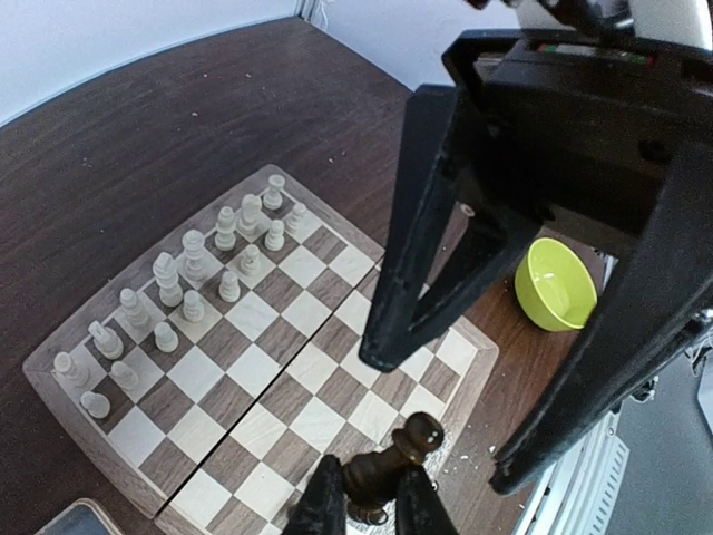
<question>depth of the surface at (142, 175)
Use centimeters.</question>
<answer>31.8</answer>
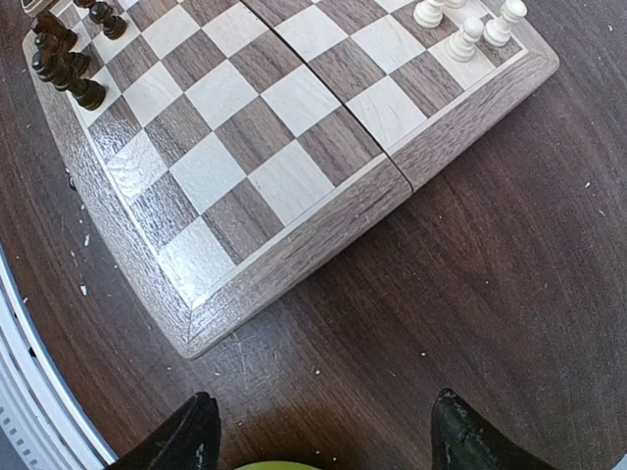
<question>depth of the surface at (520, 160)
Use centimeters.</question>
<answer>17.7</answer>
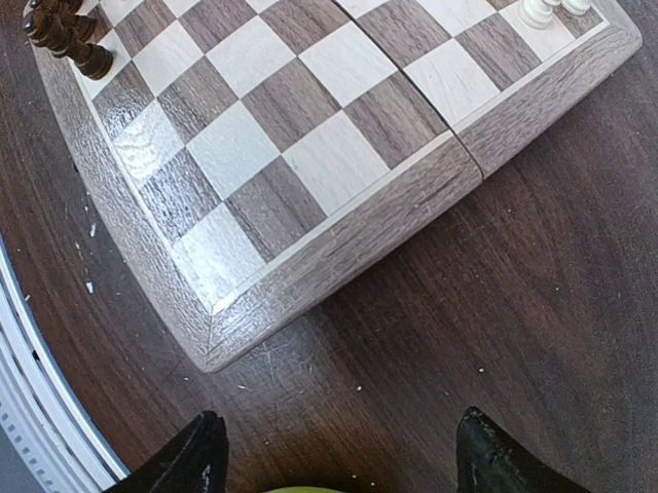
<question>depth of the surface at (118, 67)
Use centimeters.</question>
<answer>13.5</answer>
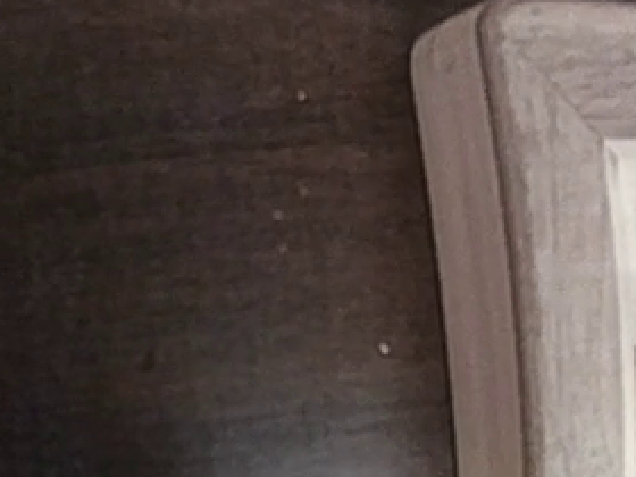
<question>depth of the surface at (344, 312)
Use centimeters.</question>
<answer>12.6</answer>
